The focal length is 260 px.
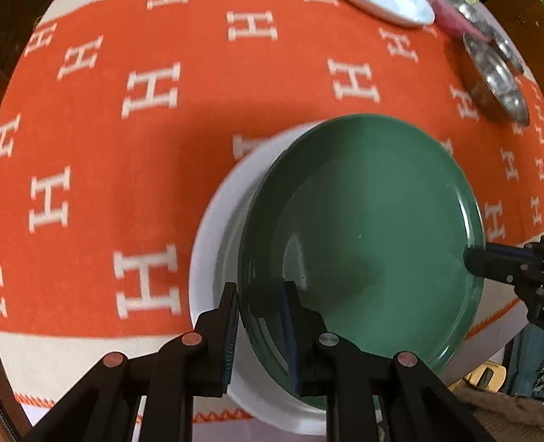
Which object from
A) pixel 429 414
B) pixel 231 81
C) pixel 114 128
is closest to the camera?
pixel 429 414

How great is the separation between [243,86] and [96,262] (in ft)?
0.555

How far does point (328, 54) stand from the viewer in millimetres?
202

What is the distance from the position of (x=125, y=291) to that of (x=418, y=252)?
19.5 centimetres

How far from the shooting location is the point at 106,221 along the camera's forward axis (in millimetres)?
151

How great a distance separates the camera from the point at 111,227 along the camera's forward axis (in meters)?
0.151

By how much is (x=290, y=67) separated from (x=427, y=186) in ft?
0.475

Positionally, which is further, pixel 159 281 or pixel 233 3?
pixel 233 3

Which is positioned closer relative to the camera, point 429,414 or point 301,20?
point 429,414

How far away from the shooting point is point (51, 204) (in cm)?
14.3

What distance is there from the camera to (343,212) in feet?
0.465

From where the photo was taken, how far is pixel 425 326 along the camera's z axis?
14.6 centimetres

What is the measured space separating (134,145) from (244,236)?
4.45 inches

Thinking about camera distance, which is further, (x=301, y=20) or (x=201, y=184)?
(x=301, y=20)

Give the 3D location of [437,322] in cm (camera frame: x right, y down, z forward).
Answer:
(12.0, 7.2, 14.8)

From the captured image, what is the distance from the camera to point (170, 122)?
16.8 centimetres

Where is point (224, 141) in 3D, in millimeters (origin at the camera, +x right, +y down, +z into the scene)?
(-33, -56, 173)

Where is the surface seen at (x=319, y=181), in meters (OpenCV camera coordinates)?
(0.027, -0.022, 0.141)

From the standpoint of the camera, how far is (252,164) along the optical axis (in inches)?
6.10

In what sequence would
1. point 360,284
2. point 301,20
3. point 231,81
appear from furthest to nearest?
point 301,20 > point 231,81 > point 360,284

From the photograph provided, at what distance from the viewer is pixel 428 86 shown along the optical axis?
0.223 m

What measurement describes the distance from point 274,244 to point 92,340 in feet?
0.482

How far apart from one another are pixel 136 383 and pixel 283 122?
0.594 feet
